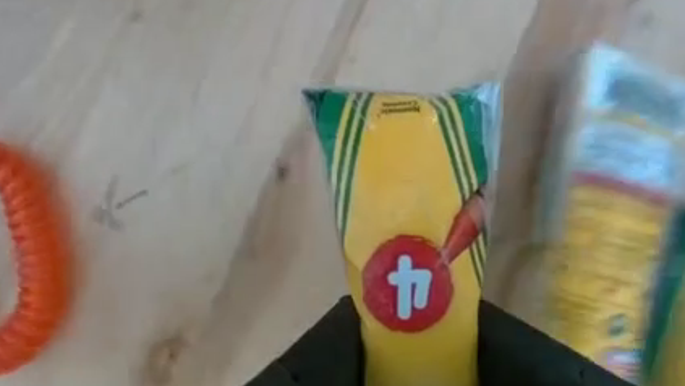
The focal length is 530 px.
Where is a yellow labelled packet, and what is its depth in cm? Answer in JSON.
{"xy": [629, 109], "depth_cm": 12.4}
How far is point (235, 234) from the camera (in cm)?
13.7
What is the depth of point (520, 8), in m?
0.150
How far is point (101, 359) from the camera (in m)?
0.130
